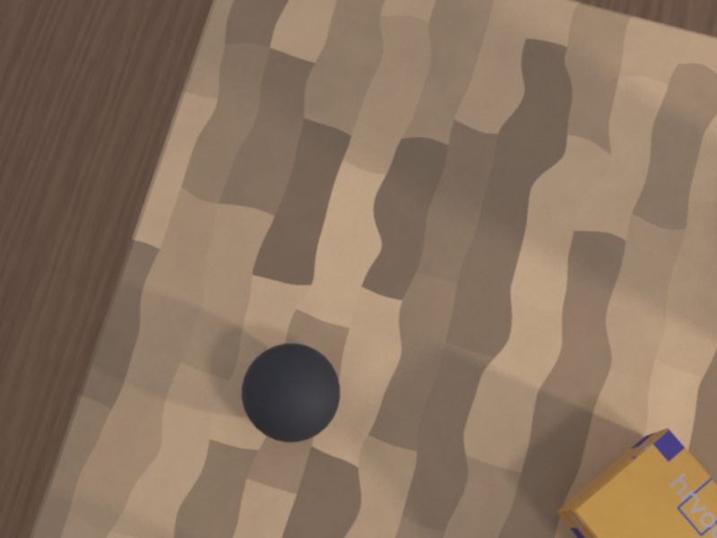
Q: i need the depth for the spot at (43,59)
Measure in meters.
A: 1.331 m.
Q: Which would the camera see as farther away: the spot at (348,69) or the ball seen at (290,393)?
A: The spot at (348,69).
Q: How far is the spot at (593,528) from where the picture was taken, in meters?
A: 0.430 m.
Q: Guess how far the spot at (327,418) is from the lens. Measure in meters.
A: 0.451 m.
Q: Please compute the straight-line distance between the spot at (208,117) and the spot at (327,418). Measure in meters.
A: 0.149 m.
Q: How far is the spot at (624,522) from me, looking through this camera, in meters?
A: 0.430 m.
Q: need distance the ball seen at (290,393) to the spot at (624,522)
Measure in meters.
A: 0.136 m.
